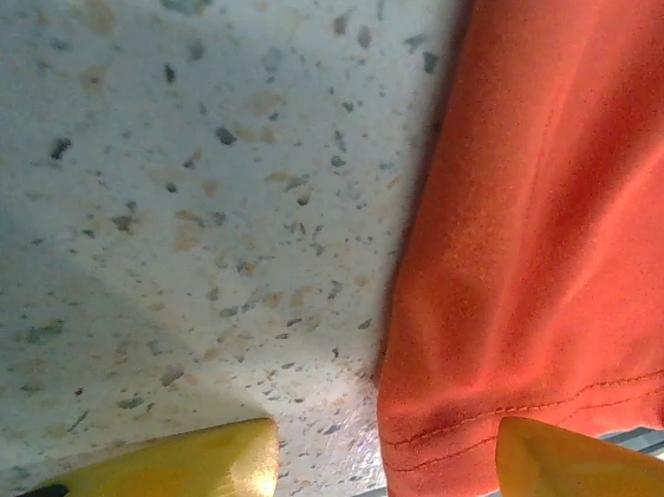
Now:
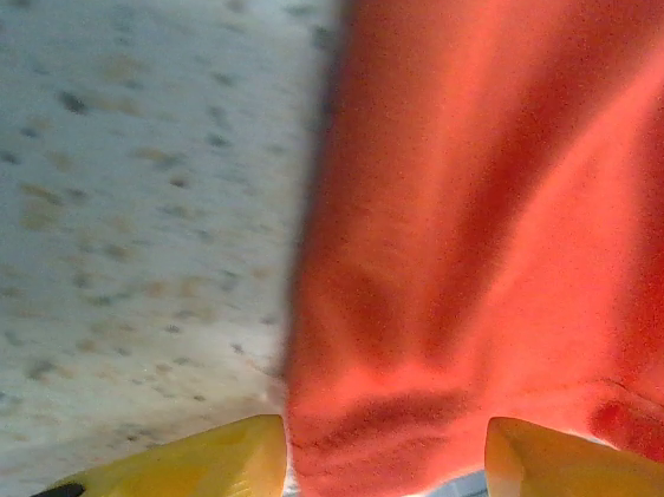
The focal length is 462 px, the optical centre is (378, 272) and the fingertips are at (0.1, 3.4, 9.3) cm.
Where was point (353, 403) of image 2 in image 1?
[438, 401]
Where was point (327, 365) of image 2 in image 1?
[416, 365]
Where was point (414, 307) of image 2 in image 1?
[495, 308]
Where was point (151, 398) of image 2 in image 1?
[259, 401]
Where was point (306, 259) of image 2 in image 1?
[402, 265]
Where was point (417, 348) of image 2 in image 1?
[498, 348]
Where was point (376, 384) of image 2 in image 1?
[459, 383]
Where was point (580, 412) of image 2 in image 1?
[652, 404]
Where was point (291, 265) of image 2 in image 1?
[387, 272]
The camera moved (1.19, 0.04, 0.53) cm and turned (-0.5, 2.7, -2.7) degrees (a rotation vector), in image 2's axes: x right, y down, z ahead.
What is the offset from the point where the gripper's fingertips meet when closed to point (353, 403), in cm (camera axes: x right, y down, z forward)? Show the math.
In image 1: (438, 401)
Lens distortion: small
With the camera's turn undone = (438, 401) rotated by (0.5, -2.7, 2.7) degrees = (410, 398)
Shift in x = 410 − 353 = 57 px
Pixels from centre = 410 − 378 = 32 px
Depth = (focal length × move right − pixels from centre × move ahead) ÷ shift = (462 × 1.19 − 32 × 0.53) ÷ 57 = (549.78 − 16.96) ÷ 57 = 532.82 ÷ 57 = 9.3 cm
Right of the camera = (x − centre x) × depth ÷ focal length = (353 − 378) × 9.3 ÷ 462 = -0.5 cm
Down from the camera = (y − centre y) × depth ÷ focal length = (403 − 272) × 9.3 ÷ 462 = 2.6 cm
Offset = (right, down, depth) − fingertips = (-0.5, 2.6, 9.3) − (0.1, 3.4, 9.3) = (-0.6, -0.8, 0.0) cm
Is that point where the fingertips would close? yes
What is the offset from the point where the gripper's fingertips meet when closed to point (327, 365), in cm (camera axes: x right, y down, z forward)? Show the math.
In image 1: (416, 365)
Lens distortion: small
With the camera's turn undone = (416, 365) rotated by (0.5, -2.7, 2.7) degrees = (390, 362)
Shift in x = 390 − 327 = 63 px
Pixels from centre = 390 − 378 = 12 px
Depth = (focal length × move right − pixels from centre × move ahead) ÷ shift = (462 × 1.19 − 12 × 0.53) ÷ 63 = (549.78 − 6.36) ÷ 63 = 543.42 ÷ 63 = 8.6 cm
Right of the camera = (x − centre x) × depth ÷ focal length = (327 − 378) × 8.6 ÷ 462 = -0.9 cm
Down from the camera = (y − centre y) × depth ÷ focal length = (365 − 272) × 8.6 ÷ 462 = 1.7 cm
Offset = (right, down, depth) − fingertips = (-0.9, 1.7, 8.6) − (0.1, 3.4, 9.3) = (-1.0, -1.7, -0.7) cm
Is that point where the fingertips would close? no
